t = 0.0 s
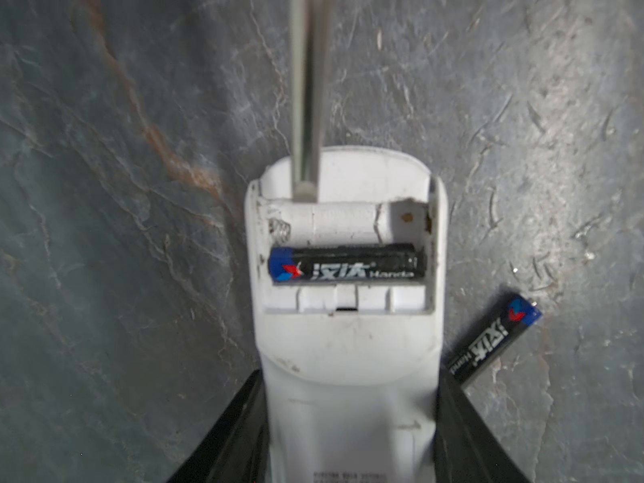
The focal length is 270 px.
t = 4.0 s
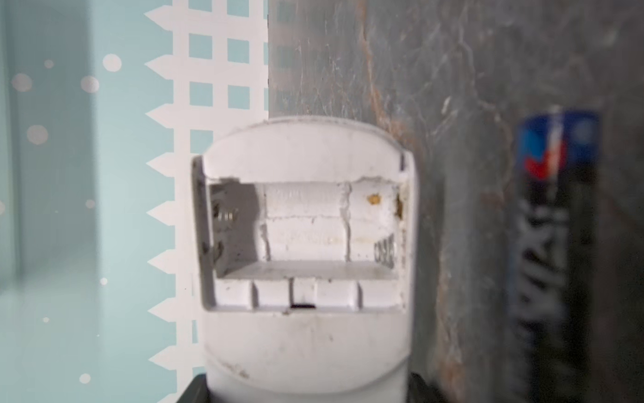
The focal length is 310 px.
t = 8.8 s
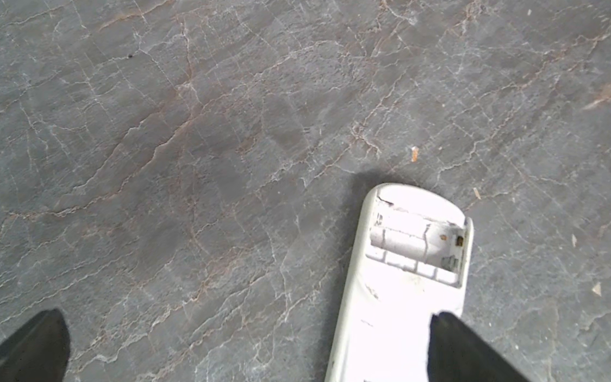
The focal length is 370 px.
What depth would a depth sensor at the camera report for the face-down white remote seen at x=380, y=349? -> 0.206 meters
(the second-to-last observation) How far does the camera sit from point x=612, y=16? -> 0.052 meters
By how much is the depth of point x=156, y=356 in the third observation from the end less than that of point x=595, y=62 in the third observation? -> 0.118 meters
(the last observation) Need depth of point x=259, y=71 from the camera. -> 0.232 meters
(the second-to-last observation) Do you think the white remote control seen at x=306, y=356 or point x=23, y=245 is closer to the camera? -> the white remote control seen at x=306, y=356
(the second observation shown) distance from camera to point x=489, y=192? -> 0.073 meters
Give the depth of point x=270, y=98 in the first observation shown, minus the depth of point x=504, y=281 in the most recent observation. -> -0.137 meters
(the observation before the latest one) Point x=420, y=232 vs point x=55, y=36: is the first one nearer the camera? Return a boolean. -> true
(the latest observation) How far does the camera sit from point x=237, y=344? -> 0.214 meters
